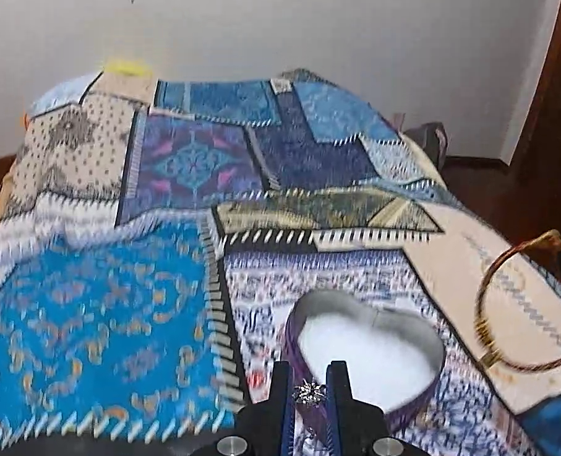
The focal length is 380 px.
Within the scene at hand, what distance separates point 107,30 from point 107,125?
87.9 centimetres

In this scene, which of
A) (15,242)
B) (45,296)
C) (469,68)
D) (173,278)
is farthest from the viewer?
(469,68)

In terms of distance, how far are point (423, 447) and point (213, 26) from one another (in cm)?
144.1

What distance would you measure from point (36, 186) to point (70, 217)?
9.5cm

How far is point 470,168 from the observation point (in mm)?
1997

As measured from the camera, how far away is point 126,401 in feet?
0.651

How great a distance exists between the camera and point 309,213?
384 mm

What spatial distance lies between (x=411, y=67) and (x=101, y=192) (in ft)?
5.047

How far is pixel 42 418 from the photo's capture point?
6.75 inches

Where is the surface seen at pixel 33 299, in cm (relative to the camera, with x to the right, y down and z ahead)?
(-19.9, 4.9, 25.4)

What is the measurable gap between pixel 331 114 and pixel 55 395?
0.696m

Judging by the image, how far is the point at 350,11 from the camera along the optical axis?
1.359 m

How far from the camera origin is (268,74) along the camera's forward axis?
1446 millimetres

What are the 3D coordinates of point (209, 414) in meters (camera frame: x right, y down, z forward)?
(-0.043, 0.106, 0.199)

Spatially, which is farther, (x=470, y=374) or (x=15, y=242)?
(x=15, y=242)

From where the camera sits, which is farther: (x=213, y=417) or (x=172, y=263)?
(x=172, y=263)

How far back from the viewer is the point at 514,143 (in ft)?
6.312

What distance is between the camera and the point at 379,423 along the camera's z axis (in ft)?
0.272

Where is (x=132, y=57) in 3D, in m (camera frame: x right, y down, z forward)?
(-0.555, -0.643, 1.243)

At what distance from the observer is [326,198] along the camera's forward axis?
453mm

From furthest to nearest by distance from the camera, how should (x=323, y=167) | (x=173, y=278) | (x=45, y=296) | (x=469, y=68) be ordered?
(x=469, y=68), (x=323, y=167), (x=173, y=278), (x=45, y=296)

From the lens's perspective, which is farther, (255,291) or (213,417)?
(255,291)

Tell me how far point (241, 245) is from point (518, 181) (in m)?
2.123
